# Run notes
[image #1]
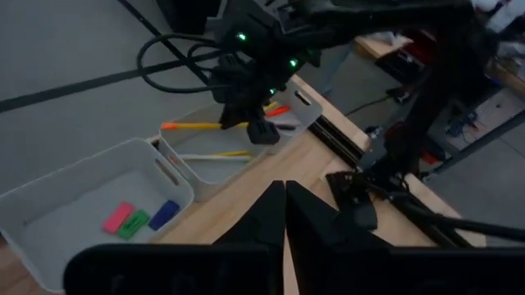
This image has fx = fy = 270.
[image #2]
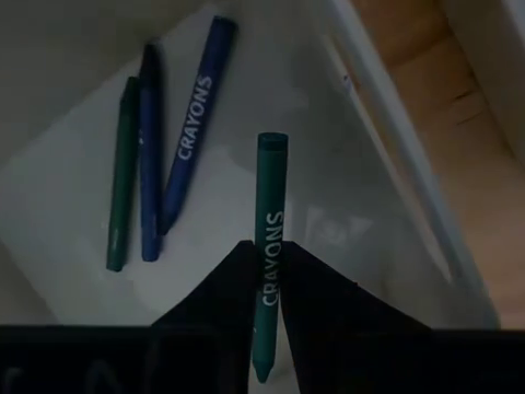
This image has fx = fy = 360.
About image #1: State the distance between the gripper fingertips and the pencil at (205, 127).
Roughly 430 millimeters.
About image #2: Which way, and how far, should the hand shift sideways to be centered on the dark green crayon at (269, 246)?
Probably 2 millimeters to the left.
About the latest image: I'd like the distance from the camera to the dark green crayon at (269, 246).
Roughly 96 millimeters.
